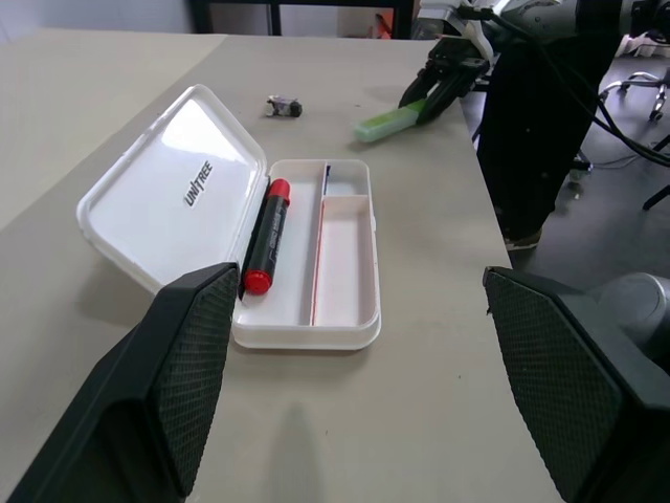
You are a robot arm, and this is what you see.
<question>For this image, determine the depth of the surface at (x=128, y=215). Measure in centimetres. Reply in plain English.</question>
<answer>20 cm.</answer>
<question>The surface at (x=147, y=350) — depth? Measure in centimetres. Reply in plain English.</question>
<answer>Its depth is about 6 cm.</answer>
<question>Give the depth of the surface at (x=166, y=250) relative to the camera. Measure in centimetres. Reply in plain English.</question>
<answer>About 22 cm from the camera.</answer>
